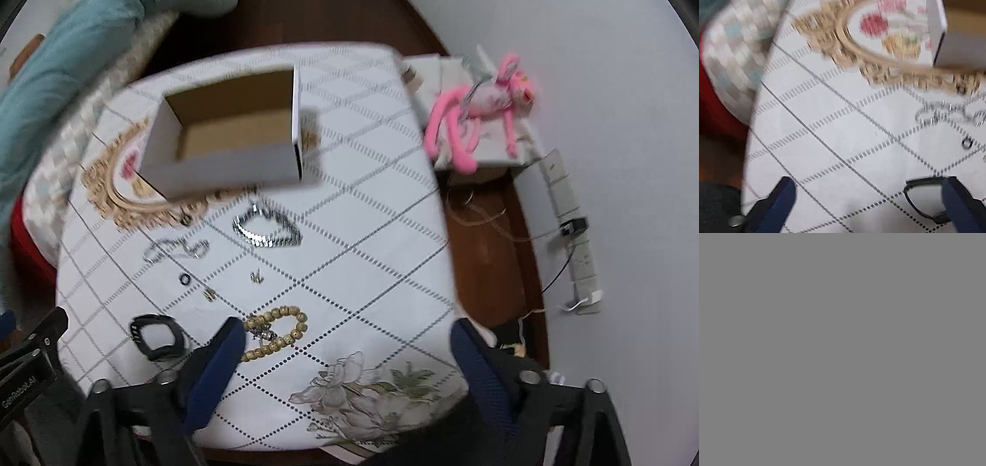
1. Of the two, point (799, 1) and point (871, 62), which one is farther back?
Point (799, 1).
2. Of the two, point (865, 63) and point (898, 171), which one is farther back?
Point (865, 63).
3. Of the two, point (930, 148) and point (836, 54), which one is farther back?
Point (836, 54).
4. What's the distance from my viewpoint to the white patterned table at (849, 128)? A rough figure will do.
24 centimetres.
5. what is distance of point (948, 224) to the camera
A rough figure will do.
18 centimetres.
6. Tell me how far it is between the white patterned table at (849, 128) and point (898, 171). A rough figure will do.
8 centimetres.
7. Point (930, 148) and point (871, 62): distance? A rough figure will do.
13 centimetres.
